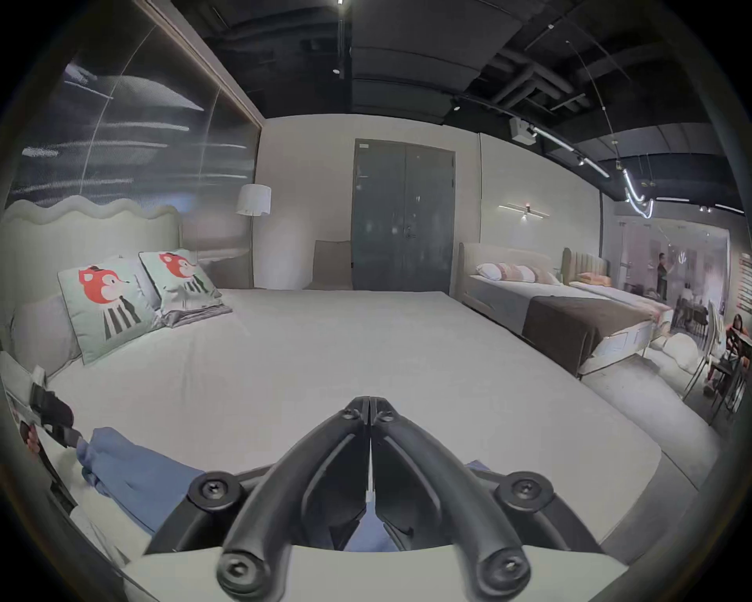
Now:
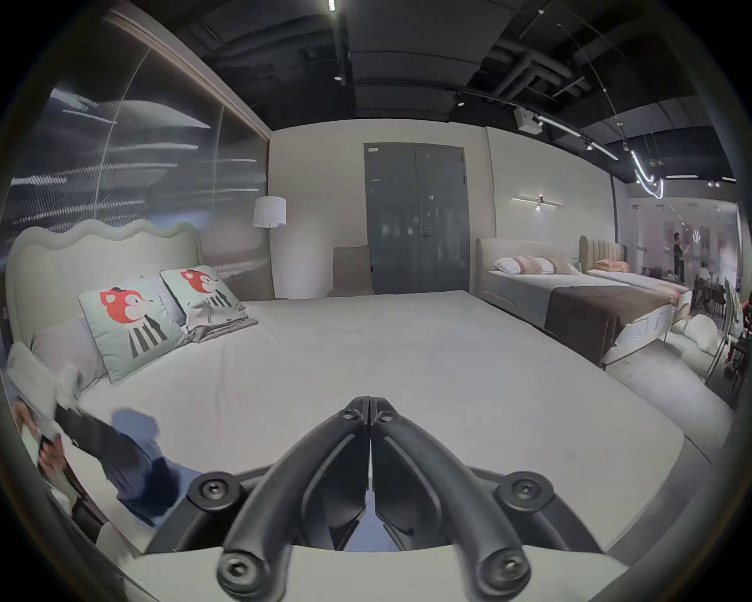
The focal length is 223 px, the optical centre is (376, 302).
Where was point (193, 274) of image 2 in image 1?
[171, 258]
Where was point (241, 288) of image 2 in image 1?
[220, 275]
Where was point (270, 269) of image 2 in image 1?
[250, 257]
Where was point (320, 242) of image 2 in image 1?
[303, 234]
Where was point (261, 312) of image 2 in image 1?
[237, 300]
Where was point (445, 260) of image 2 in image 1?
[427, 261]
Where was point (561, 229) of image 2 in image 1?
[545, 239]
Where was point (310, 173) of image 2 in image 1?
[299, 164]
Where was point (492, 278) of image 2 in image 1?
[473, 282]
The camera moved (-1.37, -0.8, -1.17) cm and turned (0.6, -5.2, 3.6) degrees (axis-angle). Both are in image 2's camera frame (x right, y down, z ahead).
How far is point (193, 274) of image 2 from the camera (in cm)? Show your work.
Same point in image 1: (171, 258)
Lens distortion: too large to triangulate
Estimated depth ≈ 95.9 cm
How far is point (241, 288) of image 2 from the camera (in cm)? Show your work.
Same point in image 1: (220, 275)
Lens distortion: too large to triangulate
Estimated depth ≈ 212.7 cm
